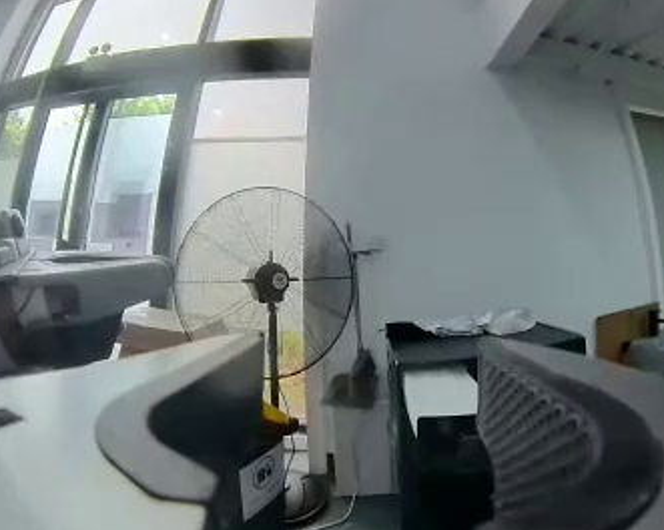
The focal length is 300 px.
By my estimate, the white drawer @ (438, 396) is sixty-nine centimetres from the camera.
Relative to the camera, the spot at pixel (502, 107) sits at a depth of one hundred fifty-one centimetres.
Between the spot at pixel (189, 125) and the spot at pixel (446, 179), the lens is nearest to the spot at pixel (446, 179).
The depth of the spot at pixel (442, 31) is one hundred fifty-three centimetres.
The photo places the spot at pixel (370, 370) at a depth of one hundred forty-two centimetres.
Between the spot at pixel (476, 113) and the white drawer @ (438, 396), the distance is one hundred fifty-eight centimetres.
